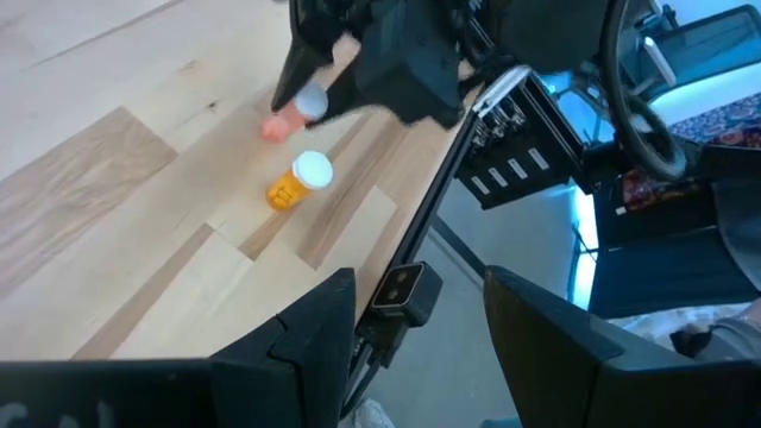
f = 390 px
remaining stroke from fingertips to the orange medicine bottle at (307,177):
151 millimeters
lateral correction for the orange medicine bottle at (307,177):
Left
